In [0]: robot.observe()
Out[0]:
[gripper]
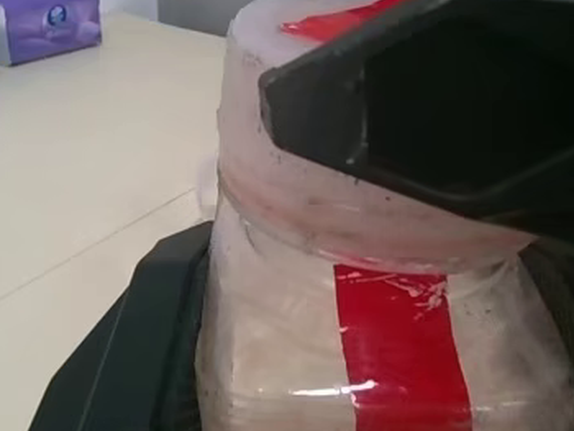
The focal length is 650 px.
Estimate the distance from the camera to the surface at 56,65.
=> 62.6 cm
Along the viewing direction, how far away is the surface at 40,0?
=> 61.1 cm
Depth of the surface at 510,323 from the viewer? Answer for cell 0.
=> 6.8 cm
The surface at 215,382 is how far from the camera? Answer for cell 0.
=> 6.4 cm
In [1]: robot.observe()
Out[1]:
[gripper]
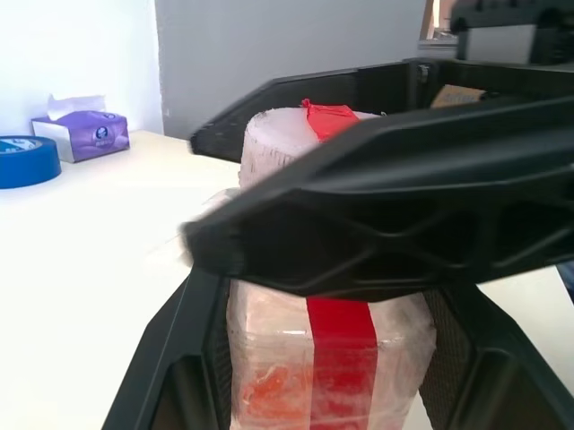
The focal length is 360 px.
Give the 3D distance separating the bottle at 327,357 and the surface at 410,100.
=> 7.8 cm
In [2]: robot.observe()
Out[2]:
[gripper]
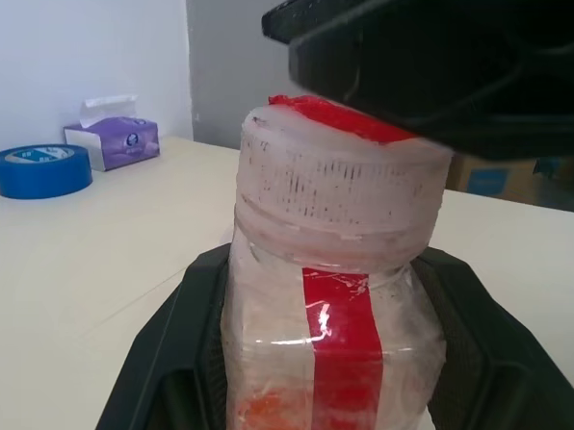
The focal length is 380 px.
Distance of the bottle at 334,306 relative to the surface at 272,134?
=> 3.1 cm
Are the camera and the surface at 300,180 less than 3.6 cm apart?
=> no
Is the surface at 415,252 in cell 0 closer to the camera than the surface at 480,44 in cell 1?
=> yes
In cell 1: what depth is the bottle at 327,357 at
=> 6.5 cm
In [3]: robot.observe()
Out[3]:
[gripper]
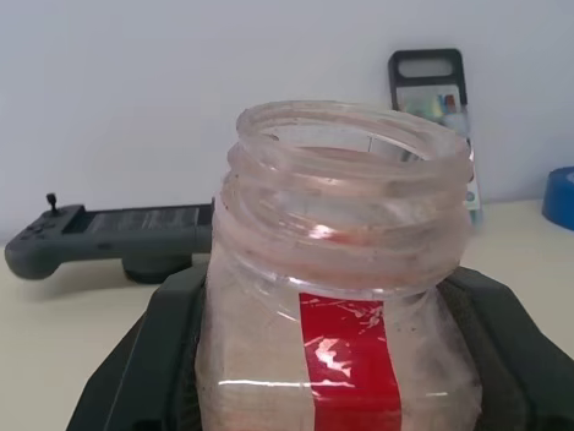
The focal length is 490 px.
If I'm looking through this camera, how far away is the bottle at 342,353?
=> 6.6 cm
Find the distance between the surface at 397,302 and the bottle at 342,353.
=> 1.2 cm
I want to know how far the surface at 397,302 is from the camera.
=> 7.2 cm
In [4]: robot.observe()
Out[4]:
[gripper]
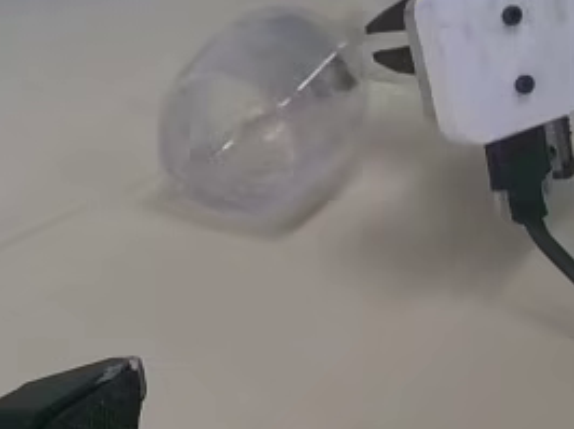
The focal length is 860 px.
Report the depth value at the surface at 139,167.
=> 36.4 cm
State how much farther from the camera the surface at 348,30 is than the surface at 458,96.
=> 9.2 cm
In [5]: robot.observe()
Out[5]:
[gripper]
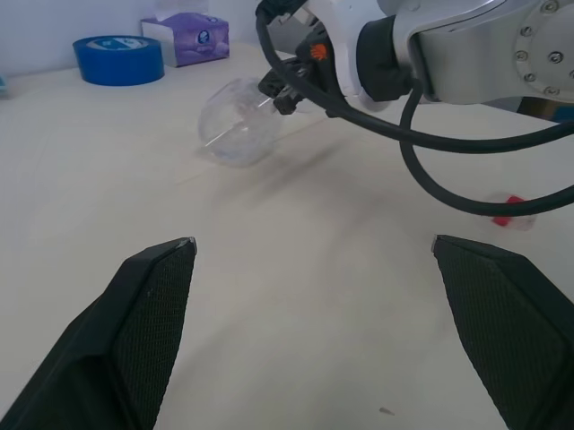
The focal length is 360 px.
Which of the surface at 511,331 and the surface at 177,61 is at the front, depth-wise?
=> the surface at 511,331
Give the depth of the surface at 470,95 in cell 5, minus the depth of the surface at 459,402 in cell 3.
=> 12.5 cm
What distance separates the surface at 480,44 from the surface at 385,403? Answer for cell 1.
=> 10.0 cm
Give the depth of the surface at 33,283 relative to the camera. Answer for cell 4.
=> 29.4 cm
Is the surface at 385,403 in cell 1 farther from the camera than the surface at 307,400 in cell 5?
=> no
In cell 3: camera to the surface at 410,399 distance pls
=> 6.2 cm
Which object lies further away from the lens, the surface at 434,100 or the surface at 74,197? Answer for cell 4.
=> the surface at 74,197
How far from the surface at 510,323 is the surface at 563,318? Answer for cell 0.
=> 0.6 cm
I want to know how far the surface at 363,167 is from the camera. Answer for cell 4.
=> 37.0 cm
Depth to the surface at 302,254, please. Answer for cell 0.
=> 6.9 cm
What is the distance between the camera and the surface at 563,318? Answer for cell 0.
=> 6.9 cm
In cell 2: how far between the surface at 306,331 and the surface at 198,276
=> 2.5 cm
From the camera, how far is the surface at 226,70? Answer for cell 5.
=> 58.9 cm
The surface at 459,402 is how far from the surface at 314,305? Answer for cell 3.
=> 2.4 cm
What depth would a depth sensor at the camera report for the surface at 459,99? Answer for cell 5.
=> 19.5 cm
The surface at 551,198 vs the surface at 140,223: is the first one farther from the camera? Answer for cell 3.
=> yes
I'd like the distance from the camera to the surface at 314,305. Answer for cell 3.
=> 7.1 cm
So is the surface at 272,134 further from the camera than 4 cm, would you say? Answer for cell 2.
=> yes
